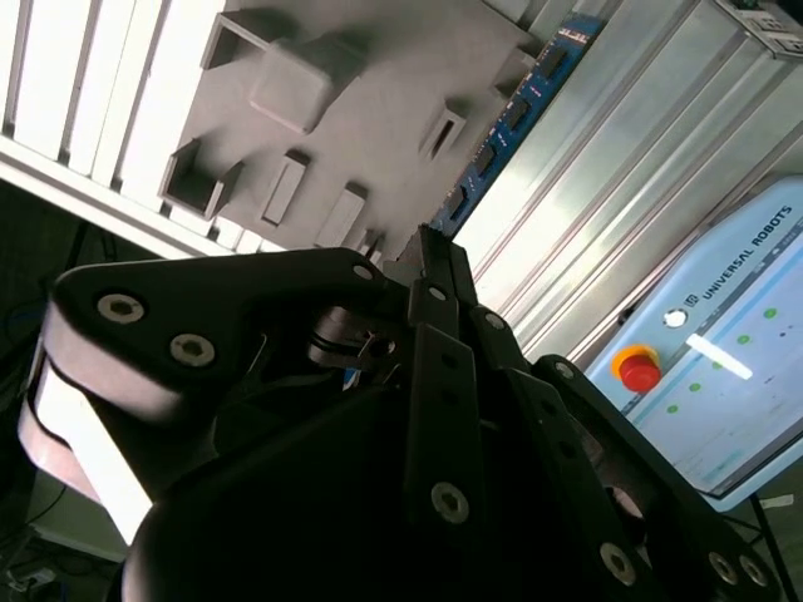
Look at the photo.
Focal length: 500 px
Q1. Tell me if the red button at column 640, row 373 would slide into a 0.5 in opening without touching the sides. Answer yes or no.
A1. No

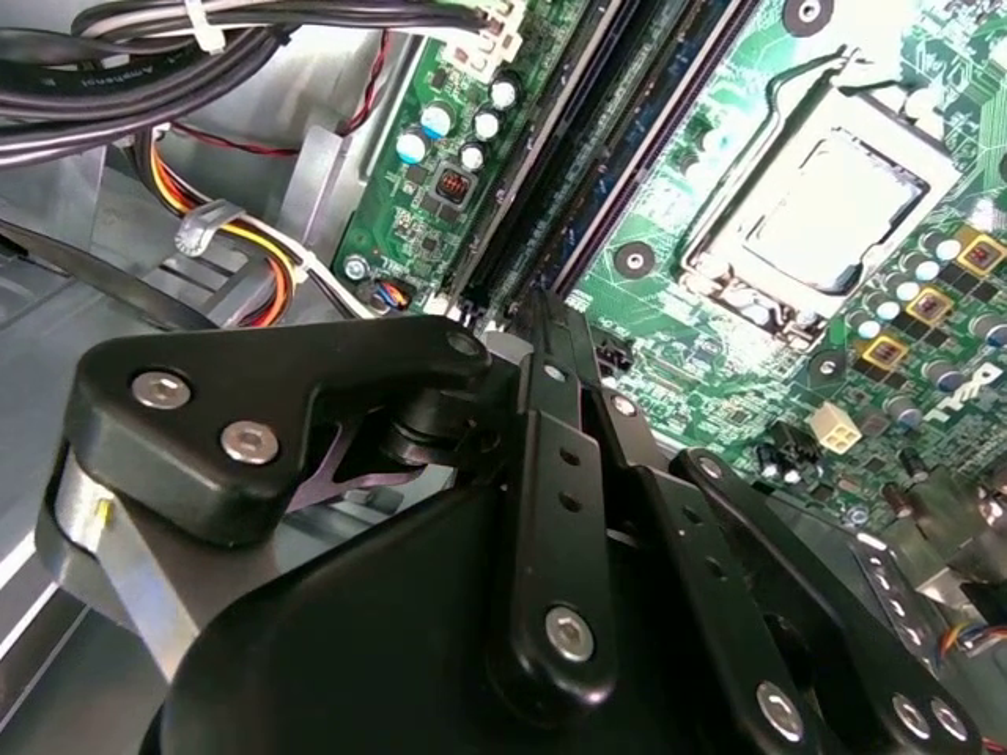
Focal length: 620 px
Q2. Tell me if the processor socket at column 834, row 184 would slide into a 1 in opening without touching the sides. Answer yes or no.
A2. No

